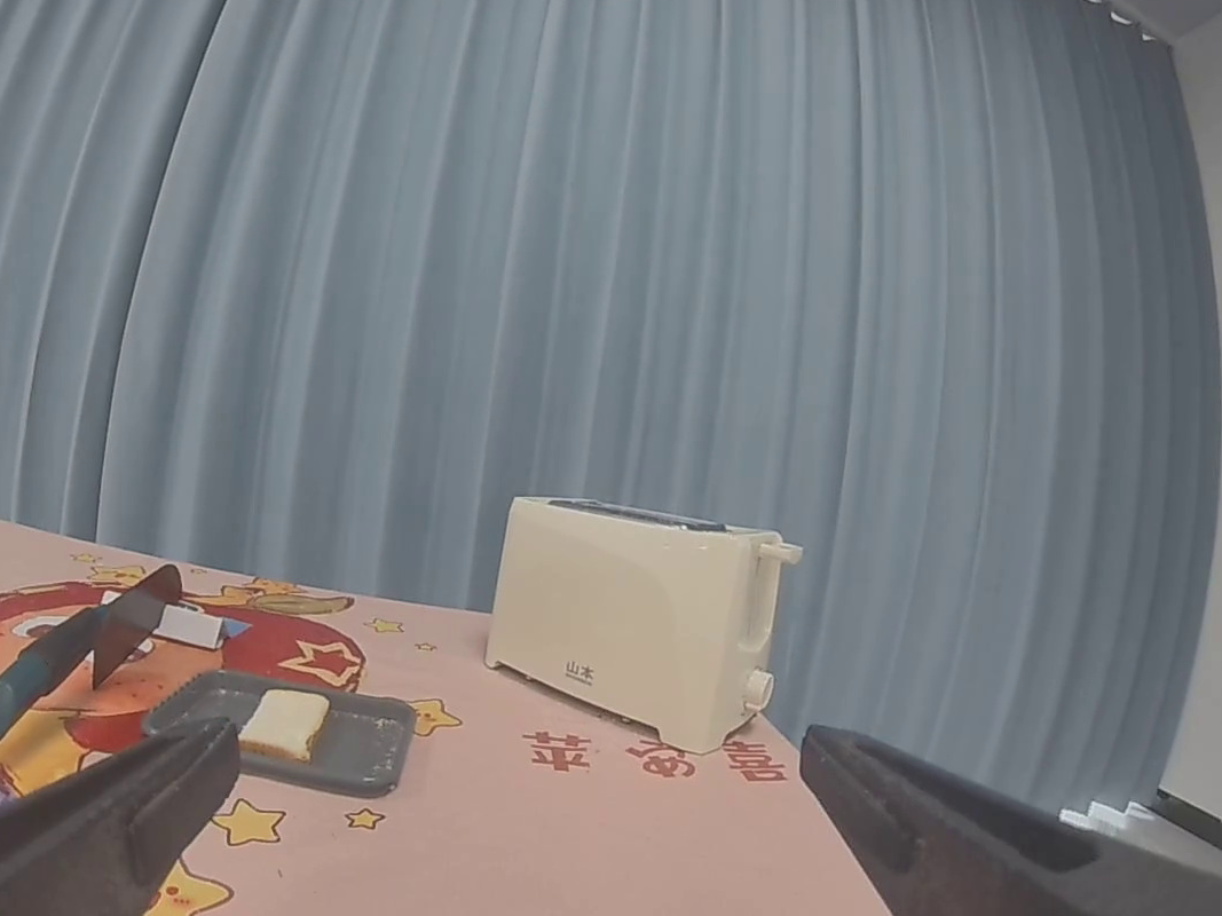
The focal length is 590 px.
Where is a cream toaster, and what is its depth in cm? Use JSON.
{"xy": [643, 615], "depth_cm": 42.4}
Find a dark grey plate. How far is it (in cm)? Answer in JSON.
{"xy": [368, 736], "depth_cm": 35.4}
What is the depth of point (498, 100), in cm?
120.6
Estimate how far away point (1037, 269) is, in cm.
123.1
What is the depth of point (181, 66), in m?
1.149
